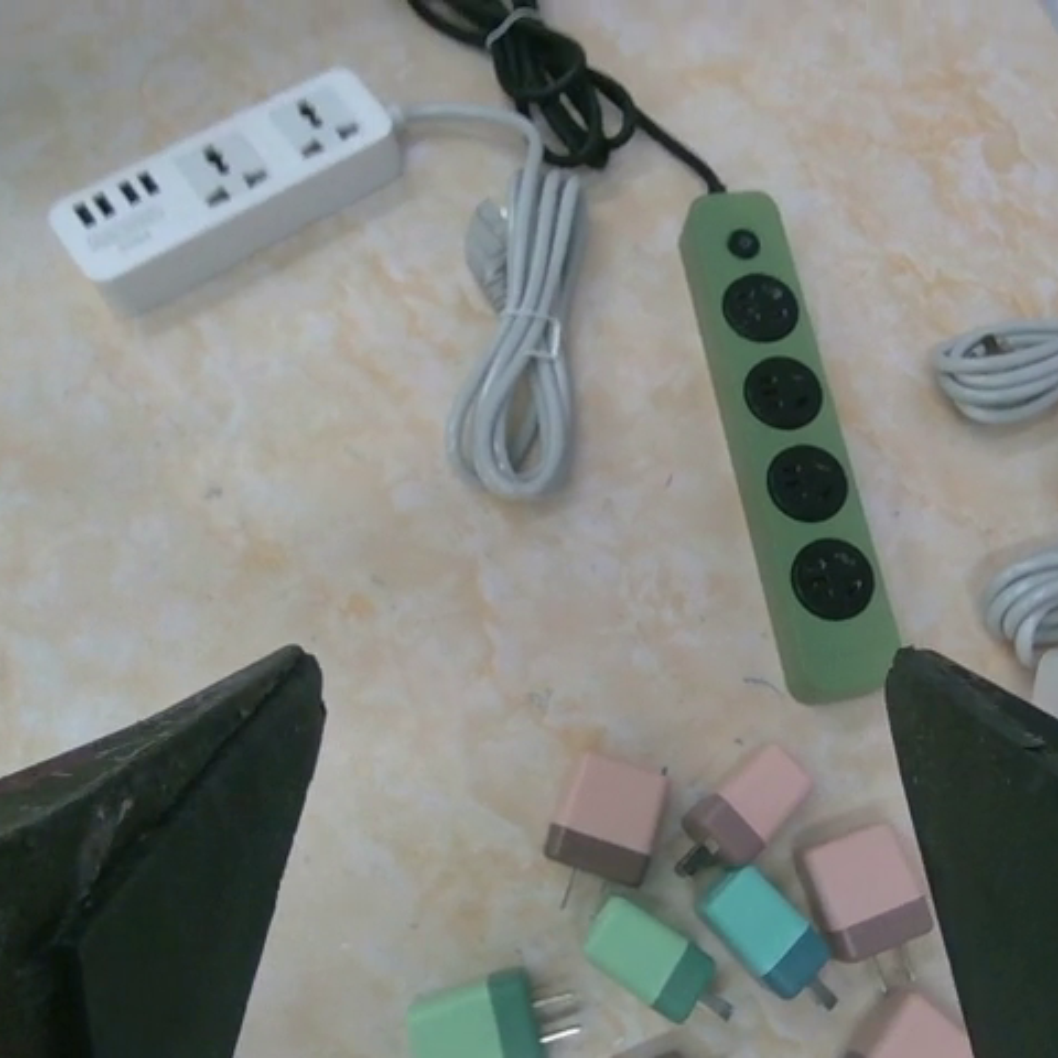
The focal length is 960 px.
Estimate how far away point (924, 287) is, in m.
0.502
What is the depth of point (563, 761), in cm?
40.6
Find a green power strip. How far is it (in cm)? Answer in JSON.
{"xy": [814, 556], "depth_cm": 41.6}
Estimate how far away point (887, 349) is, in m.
0.488
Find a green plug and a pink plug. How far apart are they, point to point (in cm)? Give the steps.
Green plug: at (646, 957), depth ≈ 34.8 cm
Pink plug: at (737, 816), depth ≈ 36.8 cm
Gap across the image ≈ 5.8 cm
Depth gap = 36.8 - 34.8 = 2.0 cm
Total distance = √(gap across the image² + depth gap²) = √(5.8² + 2.0²) = 6.1 cm
